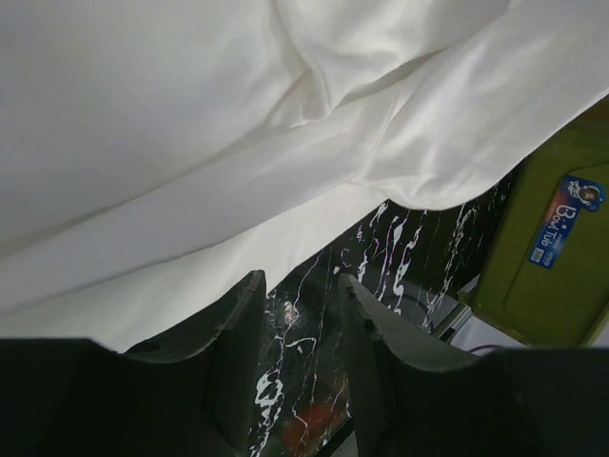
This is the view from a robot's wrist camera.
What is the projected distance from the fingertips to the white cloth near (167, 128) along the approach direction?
approx. 0.9 in
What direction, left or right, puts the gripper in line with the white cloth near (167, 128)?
left
